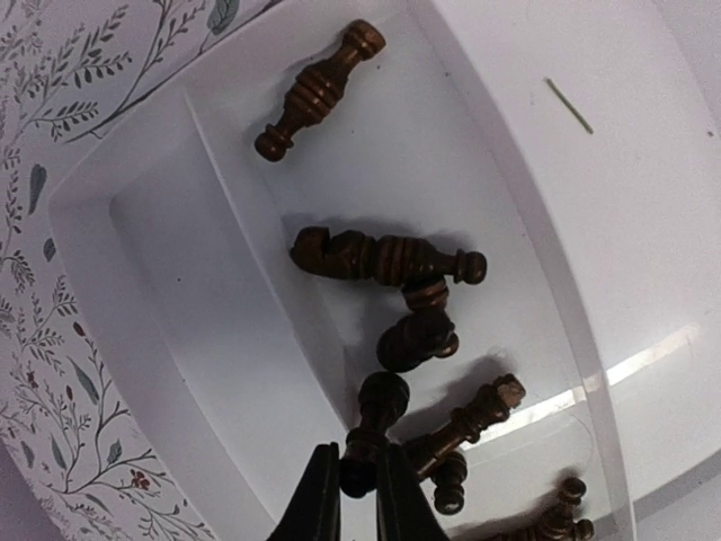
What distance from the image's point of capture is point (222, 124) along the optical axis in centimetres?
12.5

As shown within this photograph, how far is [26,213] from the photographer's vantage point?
0.561ft

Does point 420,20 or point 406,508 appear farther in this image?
point 420,20

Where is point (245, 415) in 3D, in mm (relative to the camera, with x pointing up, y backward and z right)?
(-65, -154, -49)

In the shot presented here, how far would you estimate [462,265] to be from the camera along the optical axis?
0.119m

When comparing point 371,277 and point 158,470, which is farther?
point 158,470

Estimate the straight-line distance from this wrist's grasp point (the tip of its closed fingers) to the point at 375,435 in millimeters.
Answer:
10

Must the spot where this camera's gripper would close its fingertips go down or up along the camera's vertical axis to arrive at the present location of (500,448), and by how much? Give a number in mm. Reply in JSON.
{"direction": "down", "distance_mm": 22}

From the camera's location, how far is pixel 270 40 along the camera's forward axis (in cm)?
10.8

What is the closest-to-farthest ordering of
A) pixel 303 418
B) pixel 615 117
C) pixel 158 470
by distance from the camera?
pixel 615 117
pixel 303 418
pixel 158 470

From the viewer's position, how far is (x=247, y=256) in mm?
143

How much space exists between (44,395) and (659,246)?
0.348 metres

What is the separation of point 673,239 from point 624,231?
24mm

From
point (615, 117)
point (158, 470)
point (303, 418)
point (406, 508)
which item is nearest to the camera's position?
point (406, 508)

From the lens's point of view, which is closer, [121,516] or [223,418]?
[223,418]

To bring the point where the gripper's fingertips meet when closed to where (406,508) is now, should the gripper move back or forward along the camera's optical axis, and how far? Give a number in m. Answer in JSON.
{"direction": "back", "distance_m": 0.030}

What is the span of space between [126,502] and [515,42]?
324mm

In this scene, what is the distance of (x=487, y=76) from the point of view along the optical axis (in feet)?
0.392

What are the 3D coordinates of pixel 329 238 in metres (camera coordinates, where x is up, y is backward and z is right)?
(0.009, -0.127, -0.009)

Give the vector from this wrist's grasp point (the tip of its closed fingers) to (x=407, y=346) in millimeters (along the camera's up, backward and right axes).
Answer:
(26, -27, 16)

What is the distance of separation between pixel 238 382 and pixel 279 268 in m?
0.064

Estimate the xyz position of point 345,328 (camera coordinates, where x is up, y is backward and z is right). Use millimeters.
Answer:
(-23, -140, -4)

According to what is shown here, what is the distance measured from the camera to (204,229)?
0.145 m

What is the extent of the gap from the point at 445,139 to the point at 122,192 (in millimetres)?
141

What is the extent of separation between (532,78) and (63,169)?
22.4 cm

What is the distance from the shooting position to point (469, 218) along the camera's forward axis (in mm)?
128

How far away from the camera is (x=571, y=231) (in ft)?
0.400
